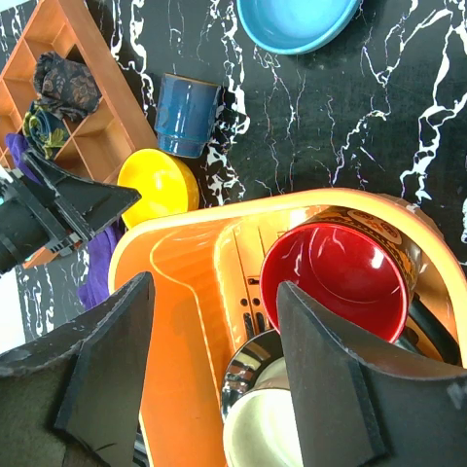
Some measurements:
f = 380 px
Which side would I find the blue cup on relative to my fingers, left or right? Use a full sentence.
Aligning the TCP with the blue cup requires a shift to the left.

Need to know: does aligning with the blue bowl @ (x=284, y=26) require a leftward move of the jaws?
nope

Can you see if the red mug is left of the fingertips?
nope

